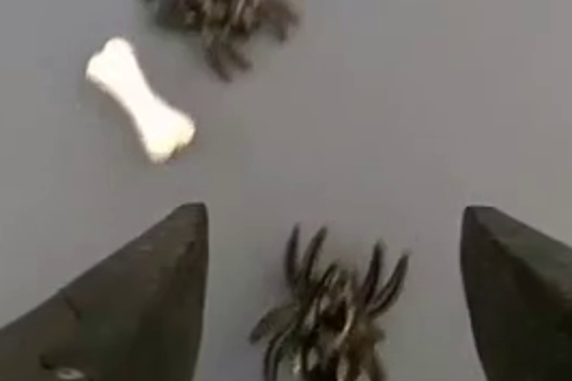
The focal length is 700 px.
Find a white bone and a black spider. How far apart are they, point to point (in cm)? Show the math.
White bone: pixel (140, 100), depth ≈ 13.6 cm
Black spider: pixel (323, 323), depth ≈ 12.5 cm
Gap in the image plane ≈ 5.3 cm
Depth gap = 13.6 − 12.5 = 1.1 cm
Straight-line distance = √(gap in the image plane² + depth gap²) = √(5.3² + 1.1²) = 5.4 cm
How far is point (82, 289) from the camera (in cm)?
7.5
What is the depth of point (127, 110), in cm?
13.7
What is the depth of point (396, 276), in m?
0.130
